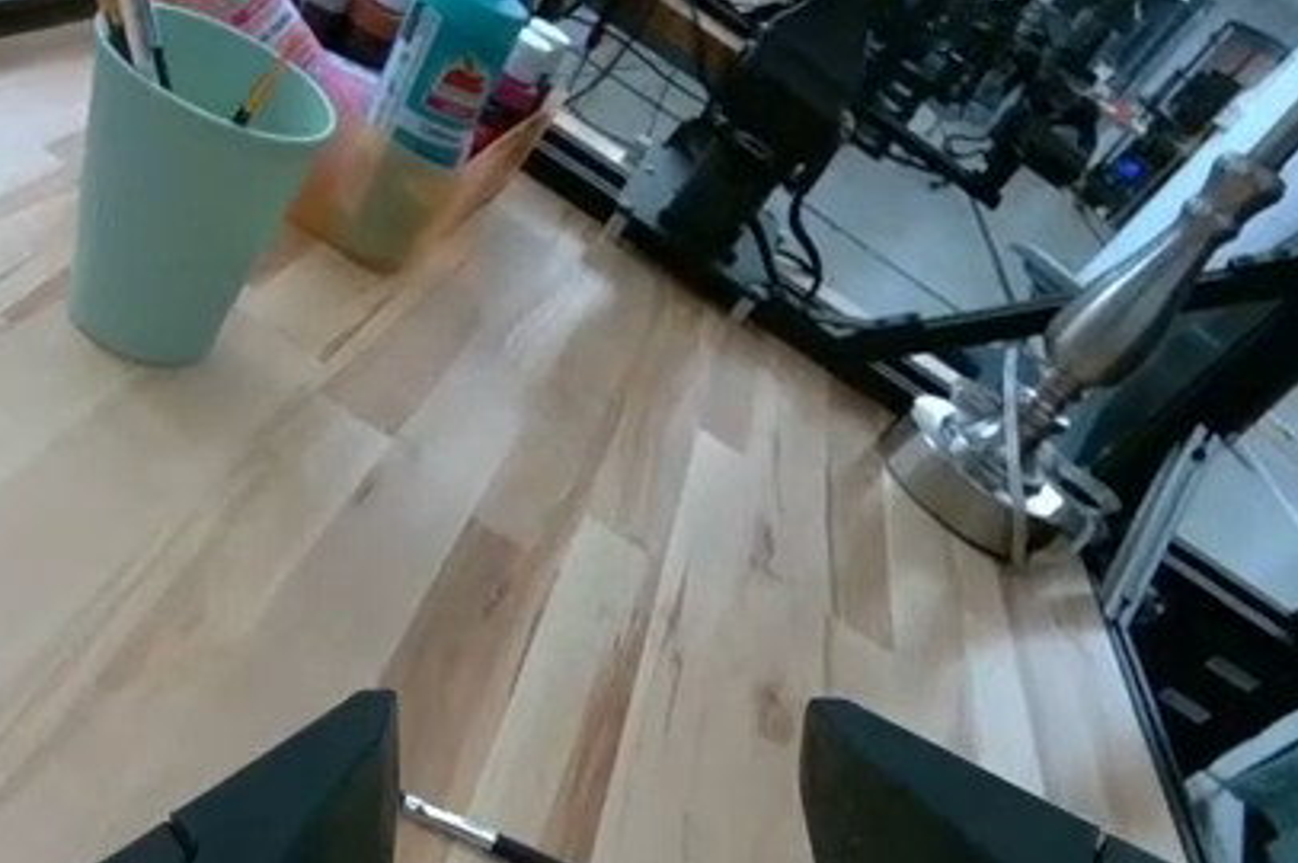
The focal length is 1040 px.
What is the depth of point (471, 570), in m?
0.407
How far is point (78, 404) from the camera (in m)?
0.364
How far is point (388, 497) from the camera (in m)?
0.414
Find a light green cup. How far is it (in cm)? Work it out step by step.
Position in the image: (190, 177)
Edge pixels: (84, 178), (288, 198)
Size in pixels = √((288 - 84)² + (198 - 178)²) = 205 px
Actual size ≈ 6.8 cm
Depth = focal length · actual size / size in pixels = 1040 · 6.8 / 205 = 34.5 cm
